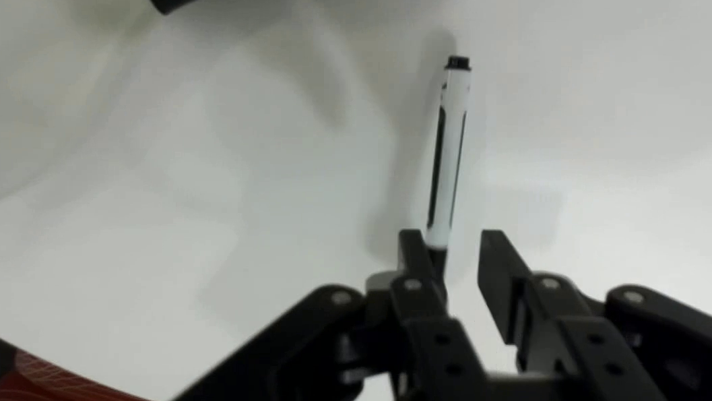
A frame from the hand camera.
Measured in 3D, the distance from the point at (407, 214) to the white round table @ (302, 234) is 52mm.
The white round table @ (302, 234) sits 243mm from the camera.
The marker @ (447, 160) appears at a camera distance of 194mm.
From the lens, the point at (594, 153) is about 215mm away.
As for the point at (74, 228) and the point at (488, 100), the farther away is the point at (74, 228).
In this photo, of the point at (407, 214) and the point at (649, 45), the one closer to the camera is the point at (649, 45).
